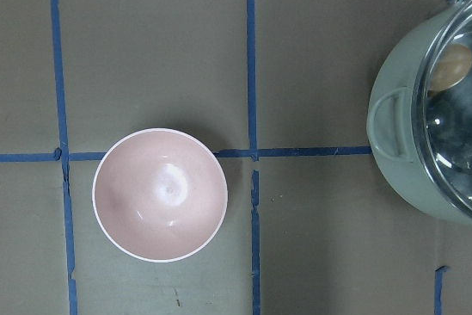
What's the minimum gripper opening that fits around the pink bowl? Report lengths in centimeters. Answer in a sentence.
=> The true width of the pink bowl is 14.6 centimetres.
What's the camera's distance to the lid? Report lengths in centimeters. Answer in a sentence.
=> The lid lies at roughly 46.1 centimetres from the camera.
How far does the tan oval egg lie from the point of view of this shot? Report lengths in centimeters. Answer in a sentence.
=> From the lens, the tan oval egg is about 42.6 centimetres away.
